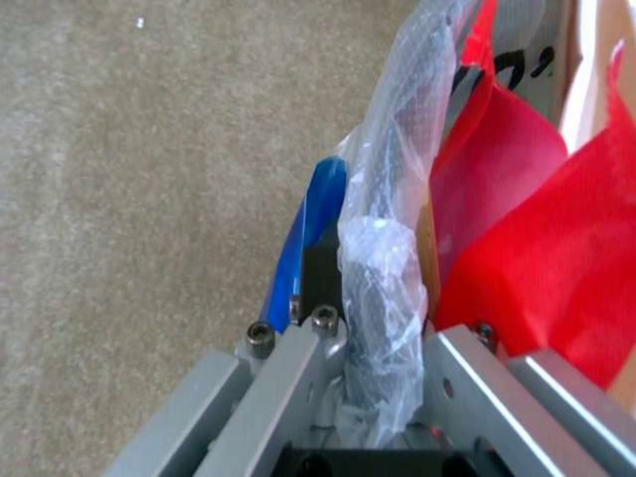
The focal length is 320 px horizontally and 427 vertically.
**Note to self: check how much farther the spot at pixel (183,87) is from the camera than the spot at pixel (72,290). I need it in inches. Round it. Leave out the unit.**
3

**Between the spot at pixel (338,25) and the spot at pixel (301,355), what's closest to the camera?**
spot at pixel (301,355)

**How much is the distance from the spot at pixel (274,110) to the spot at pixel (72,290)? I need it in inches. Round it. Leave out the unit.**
11

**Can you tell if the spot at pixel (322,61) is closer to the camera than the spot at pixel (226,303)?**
Nope.

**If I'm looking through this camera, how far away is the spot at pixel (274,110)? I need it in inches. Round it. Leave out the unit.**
17

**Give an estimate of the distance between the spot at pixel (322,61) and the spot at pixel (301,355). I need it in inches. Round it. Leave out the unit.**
17

